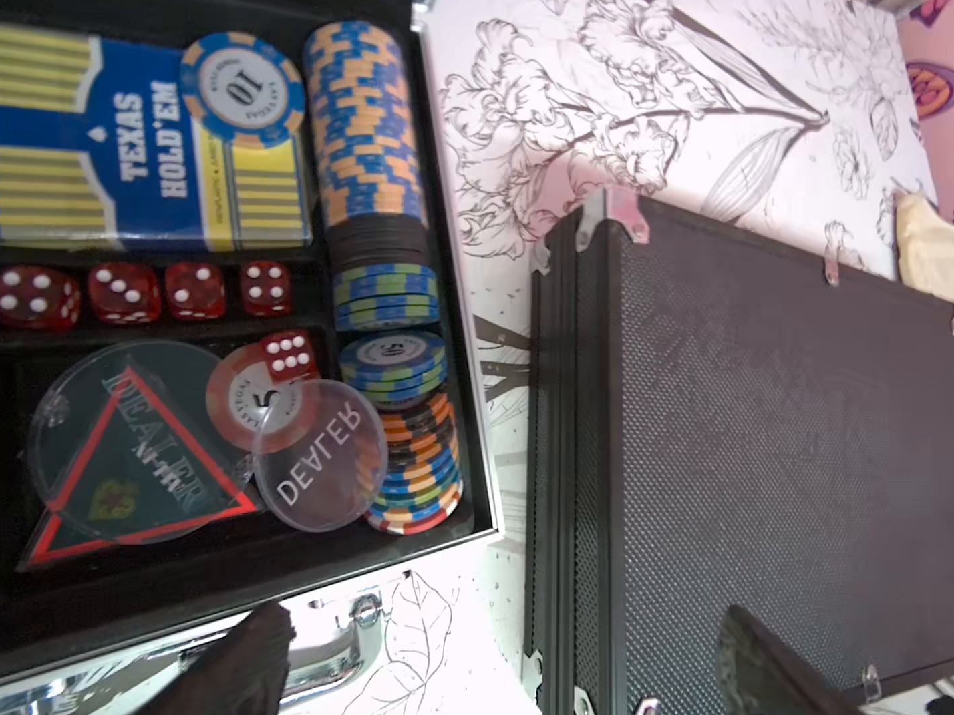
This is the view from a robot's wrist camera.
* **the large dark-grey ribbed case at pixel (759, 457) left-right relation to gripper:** right
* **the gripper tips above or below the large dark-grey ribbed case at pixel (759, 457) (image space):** below
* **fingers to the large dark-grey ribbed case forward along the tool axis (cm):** 10.0
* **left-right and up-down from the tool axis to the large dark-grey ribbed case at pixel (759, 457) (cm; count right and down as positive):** (11.3, 3.3)
